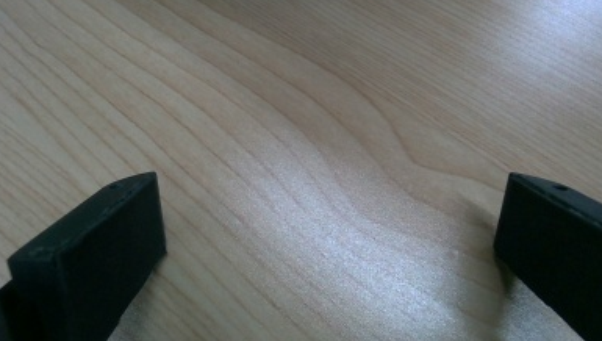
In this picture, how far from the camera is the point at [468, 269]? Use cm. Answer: About 9.8cm
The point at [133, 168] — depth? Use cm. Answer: About 11.0cm
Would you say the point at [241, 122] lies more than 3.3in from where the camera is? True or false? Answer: True
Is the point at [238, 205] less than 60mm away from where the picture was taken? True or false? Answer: False
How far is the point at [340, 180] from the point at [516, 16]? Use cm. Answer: About 10.6cm
